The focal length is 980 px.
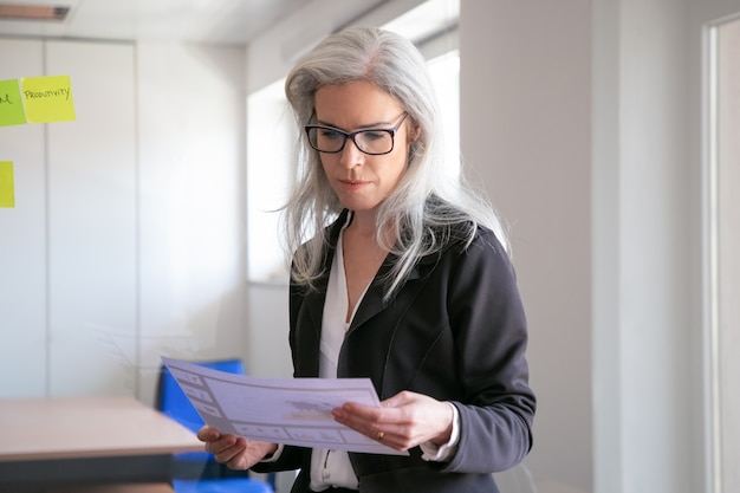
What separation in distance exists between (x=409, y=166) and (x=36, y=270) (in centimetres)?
136

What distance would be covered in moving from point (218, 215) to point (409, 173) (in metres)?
1.26

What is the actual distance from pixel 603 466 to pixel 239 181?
1.23m

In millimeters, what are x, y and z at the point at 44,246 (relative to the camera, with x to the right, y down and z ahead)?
(-812, 0, 2445)

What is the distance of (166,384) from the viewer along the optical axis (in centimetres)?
254

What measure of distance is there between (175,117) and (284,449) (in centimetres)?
130

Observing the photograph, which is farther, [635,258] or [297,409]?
[635,258]

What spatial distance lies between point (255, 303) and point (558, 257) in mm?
831

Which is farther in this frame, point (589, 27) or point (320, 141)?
point (589, 27)

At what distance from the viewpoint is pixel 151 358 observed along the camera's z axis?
8.36 feet

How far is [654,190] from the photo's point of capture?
264 cm

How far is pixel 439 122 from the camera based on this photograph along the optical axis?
56.9 inches

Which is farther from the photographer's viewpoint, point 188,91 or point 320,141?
point 188,91

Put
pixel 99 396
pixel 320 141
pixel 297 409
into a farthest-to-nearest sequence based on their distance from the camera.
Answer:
pixel 99 396 > pixel 320 141 > pixel 297 409

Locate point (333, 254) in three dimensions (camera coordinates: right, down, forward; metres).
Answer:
(-0.05, 0.01, 1.49)

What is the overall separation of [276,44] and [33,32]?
2.04 feet

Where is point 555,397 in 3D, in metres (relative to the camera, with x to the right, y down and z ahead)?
(0.51, 0.42, 2.69)

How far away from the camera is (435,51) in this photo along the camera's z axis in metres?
2.84

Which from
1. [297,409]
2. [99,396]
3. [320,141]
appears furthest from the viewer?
[99,396]

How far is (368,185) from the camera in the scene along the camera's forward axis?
1377mm

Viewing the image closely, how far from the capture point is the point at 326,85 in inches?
55.7

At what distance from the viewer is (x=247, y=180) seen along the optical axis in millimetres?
2605

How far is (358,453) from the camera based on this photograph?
1319 mm
